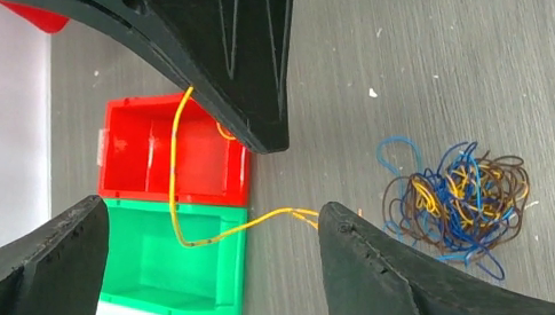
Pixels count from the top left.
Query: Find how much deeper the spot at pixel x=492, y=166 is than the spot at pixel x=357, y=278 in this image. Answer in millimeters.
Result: ~363mm.
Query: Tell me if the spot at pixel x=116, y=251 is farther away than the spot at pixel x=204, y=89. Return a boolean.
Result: True
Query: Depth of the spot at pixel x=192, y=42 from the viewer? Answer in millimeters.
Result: ~173mm.
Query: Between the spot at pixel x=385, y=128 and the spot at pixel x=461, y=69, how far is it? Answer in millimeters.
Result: ~90mm.
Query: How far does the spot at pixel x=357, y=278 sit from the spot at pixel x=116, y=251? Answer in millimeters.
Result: ~549mm.
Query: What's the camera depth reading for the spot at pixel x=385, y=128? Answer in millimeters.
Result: ~520mm.
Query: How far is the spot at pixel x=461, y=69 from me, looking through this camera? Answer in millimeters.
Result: ~493mm.
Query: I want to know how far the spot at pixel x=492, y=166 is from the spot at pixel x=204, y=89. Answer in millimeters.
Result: ~362mm.
